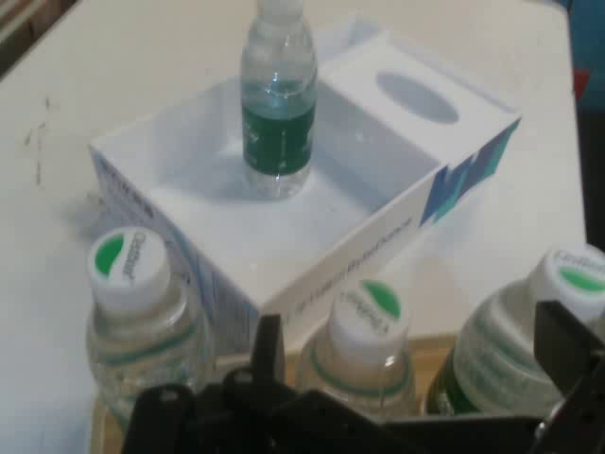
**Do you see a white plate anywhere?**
no

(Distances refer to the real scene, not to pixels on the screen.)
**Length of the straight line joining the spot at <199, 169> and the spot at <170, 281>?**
29.0 cm

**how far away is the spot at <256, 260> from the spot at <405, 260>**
12.4 cm

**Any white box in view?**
yes

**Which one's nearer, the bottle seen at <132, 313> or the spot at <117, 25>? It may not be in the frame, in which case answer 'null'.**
the bottle seen at <132, 313>

